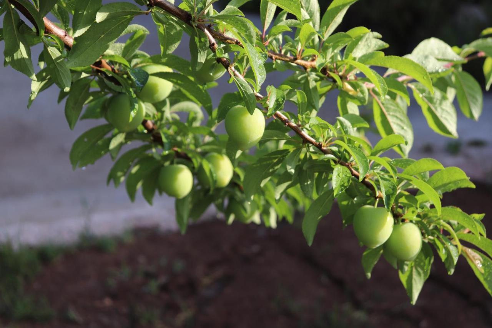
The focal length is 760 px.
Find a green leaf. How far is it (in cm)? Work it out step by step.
Location: (17, 45)
Edge pixels: (6, 5), (32, 79)
Apparent size = √((32 − 6)² + (79 − 5)²) = 78 px
Physical size ≈ 5.6 cm
Distance from the camera = focal length × physical size ÷ apparent size = 760 × 5.6 ÷ 78 = 54.6 cm
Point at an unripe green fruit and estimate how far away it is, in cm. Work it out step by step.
Location: (244, 126)
Edge pixels: (235, 106), (253, 145)
Apparent size = √((253 − 235)² + (145 − 106)²) = 43 px
Physical size ≈ 3.2 cm
Distance from the camera = focal length × physical size ÷ apparent size = 760 × 3.2 ÷ 43 = 56.6 cm
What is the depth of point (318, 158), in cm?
58.8
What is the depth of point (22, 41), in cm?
54.2
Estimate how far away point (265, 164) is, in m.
0.63
